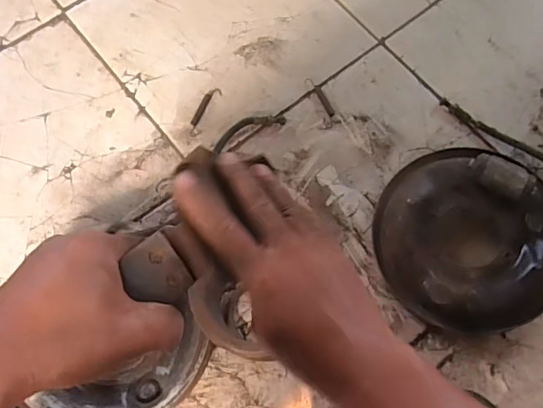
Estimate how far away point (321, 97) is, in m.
0.816
